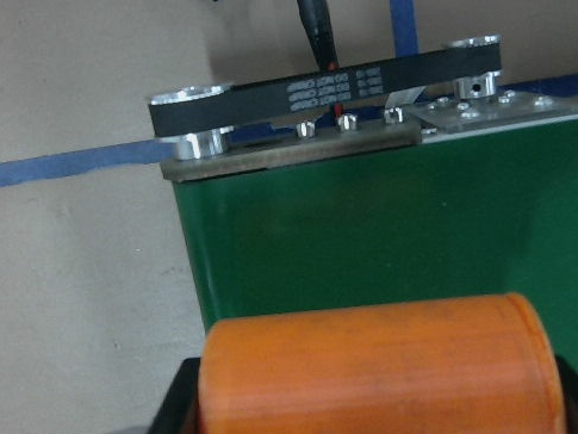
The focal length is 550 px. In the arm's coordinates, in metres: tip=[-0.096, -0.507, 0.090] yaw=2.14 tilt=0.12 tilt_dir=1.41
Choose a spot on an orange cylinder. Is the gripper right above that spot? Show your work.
Orange cylinder: at (377, 374)
Where the gripper would land: (335, 257)
Gap right in the picture ~ -0.005 m (measured parallel to the ground, though from here the point appears right of the landing spot)
Gap up in the picture ~ 0.026 m (measured parallel to the ground, though from here the point appears below the landing spot)
Picture right, in the arm's axes = (cos(yaw), sin(yaw)) = (cos(2.14), sin(2.14)) = (-0.539, 0.842)
Picture up, in the arm's axes = (-sin(yaw), cos(yaw)) = (-0.842, -0.539)
Move = gap right * picture right + gap up * picture up = -0.005 * (-0.539, 0.842) + 0.026 * (-0.842, -0.539) = (-0.019, -0.018) m
Goal = tip + move = (-0.096, -0.507) + (-0.019, -0.018) = (-0.115, -0.525) m
Length of the move = sqrt((-0.019)**2 + (-0.018)**2) = 0.026 m
Lined up (within 0.02 m)? 0.026 >= 0.02, so no
